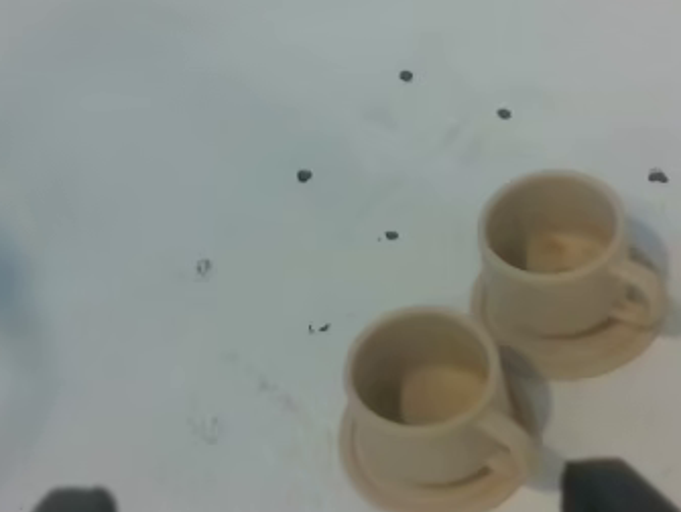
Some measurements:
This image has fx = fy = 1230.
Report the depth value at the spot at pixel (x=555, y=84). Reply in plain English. The range from the camera to the spot at pixel (x=555, y=84) is 55.9 centimetres.
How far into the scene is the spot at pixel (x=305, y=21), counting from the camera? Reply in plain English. The spot at pixel (x=305, y=21) is at a depth of 62.6 centimetres.
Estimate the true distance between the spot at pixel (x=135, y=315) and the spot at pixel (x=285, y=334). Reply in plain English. From the spot at pixel (x=135, y=315) to the spot at pixel (x=285, y=334) it is 6.9 centimetres.
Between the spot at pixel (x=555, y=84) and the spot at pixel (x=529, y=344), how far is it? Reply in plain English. From the spot at pixel (x=529, y=344) to the spot at pixel (x=555, y=84) it is 15.0 centimetres.
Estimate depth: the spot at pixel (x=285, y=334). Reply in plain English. The distance from the camera to the spot at pixel (x=285, y=334) comes out to 50.0 centimetres.
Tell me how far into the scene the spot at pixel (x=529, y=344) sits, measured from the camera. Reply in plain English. The depth of the spot at pixel (x=529, y=344) is 46.0 centimetres.
